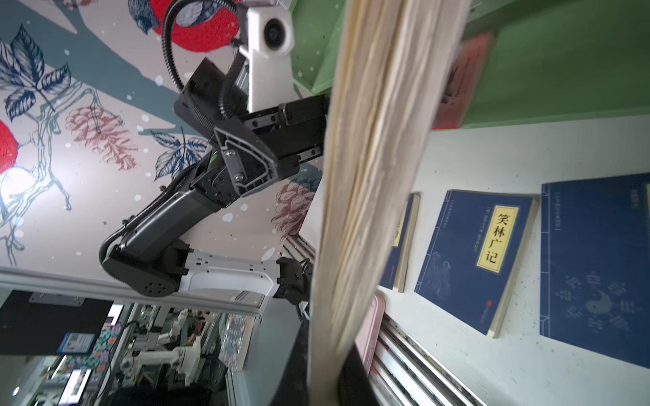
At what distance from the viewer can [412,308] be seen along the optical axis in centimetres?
41.1

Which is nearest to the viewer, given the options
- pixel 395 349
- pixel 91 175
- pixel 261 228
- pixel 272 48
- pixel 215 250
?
pixel 272 48

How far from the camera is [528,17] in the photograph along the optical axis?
29.1cm

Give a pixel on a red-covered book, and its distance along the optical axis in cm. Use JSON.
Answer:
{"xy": [464, 80], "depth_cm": 32.3}

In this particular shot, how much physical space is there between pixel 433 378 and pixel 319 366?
0.401 meters

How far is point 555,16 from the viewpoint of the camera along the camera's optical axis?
0.266m

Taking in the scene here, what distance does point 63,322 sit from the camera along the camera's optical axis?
66.5cm

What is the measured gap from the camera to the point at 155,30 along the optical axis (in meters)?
0.603

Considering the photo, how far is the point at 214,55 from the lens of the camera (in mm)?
675

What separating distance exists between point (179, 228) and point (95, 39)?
56.7 cm

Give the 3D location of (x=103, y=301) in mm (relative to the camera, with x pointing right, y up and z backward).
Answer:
(-709, -309, -732)

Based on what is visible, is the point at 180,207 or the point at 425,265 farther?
the point at 425,265

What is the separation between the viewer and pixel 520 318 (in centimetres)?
29.6

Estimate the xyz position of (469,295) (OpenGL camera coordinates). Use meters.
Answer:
(0.212, -0.131, -0.332)

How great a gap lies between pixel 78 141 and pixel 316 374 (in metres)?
0.822

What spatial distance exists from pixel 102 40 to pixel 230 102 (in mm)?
588

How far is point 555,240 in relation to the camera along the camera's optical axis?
28.8 cm

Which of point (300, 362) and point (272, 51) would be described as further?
point (272, 51)
